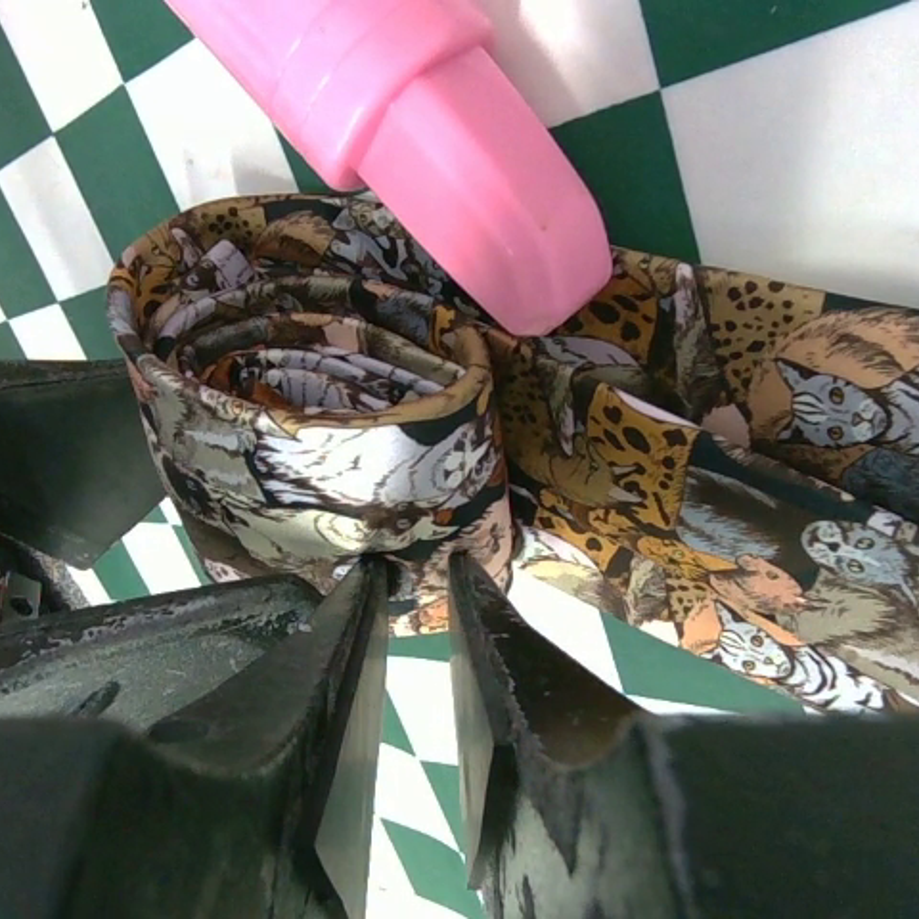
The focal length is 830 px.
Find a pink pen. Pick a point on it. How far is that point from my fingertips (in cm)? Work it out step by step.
Where the fingertips would meet: pixel (416, 571), depth: about 14.9 cm
Pink pen: pixel (370, 75), depth: about 10.5 cm
Forward = object depth - fingertip depth = 10.5 - 14.9 = -4.4 cm
Right of the fingertips: about -0.6 cm
Down from the fingertips: about -6.8 cm
Total distance = sqrt(forward^2 + right^2 + down^2) = sqrt((-4.4)^2 + (-0.6)^2 + (-6.8)^2) = 8.1 cm
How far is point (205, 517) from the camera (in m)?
0.14
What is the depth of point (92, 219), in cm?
20.6
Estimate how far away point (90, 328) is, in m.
0.23
